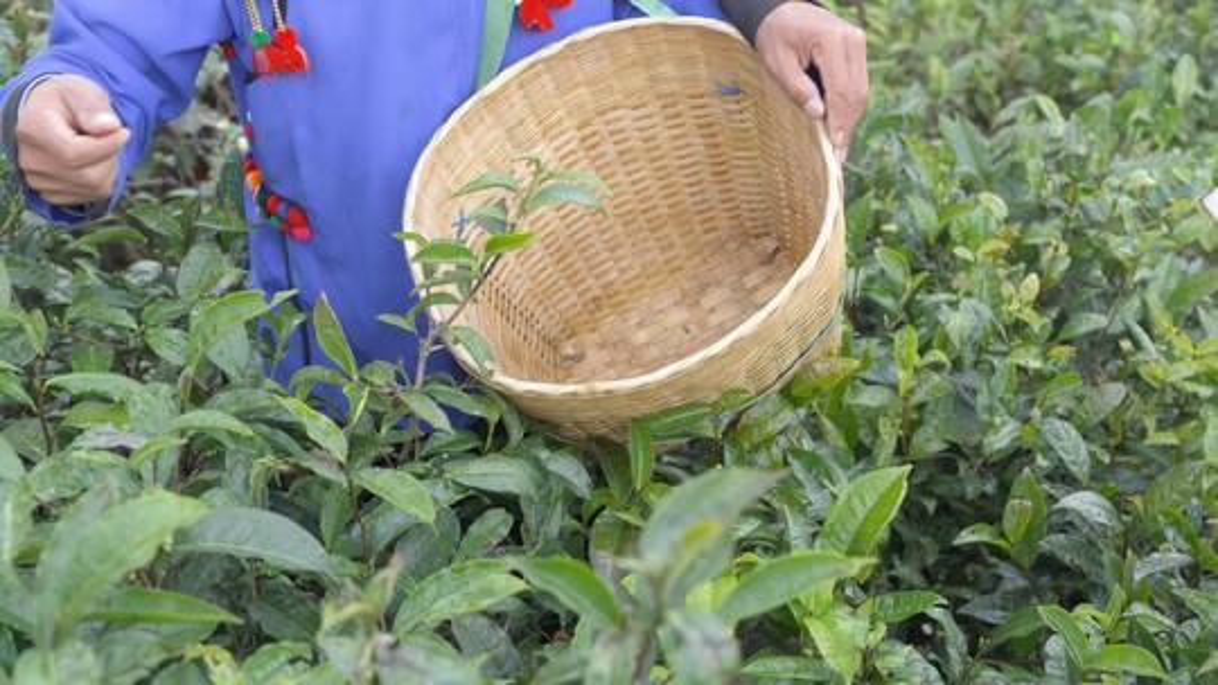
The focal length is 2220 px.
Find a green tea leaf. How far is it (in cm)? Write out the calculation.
Location: (104, 555)
Opposite edges: (37, 605), (179, 496)
Apparent span = sqrt((179 - 37)^2 + (605 - 496)^2) = 179 px
Real span: about 9.0 cm
Distance from the camera = focal length * real span / apparent span = 2220 * 9.0 / 179 = 111.6 cm
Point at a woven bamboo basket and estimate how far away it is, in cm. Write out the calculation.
Location: (666, 226)
Opposite edges: (616, 23), (680, 402)
Apparent span = sqrt((680 - 616)^2 + (402 - 23)^2) = 384 px
Real span: about 31.1 cm
Distance from the camera = focal length * real span / apparent span = 2220 * 31.1 / 384 = 179.8 cm
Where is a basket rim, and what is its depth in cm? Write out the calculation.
Location: (677, 363)
Opposite edges: (402, 215), (826, 246)
Apparent span = sqrt((826 - 402)^2 + (246 - 215)^2) = 425 px
Real span: about 28.2 cm
Distance from the camera = focal length * real span / apparent span = 2220 * 28.2 / 425 = 147.3 cm
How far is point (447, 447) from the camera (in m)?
1.479
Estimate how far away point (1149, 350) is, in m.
1.718
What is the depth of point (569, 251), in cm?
184.2
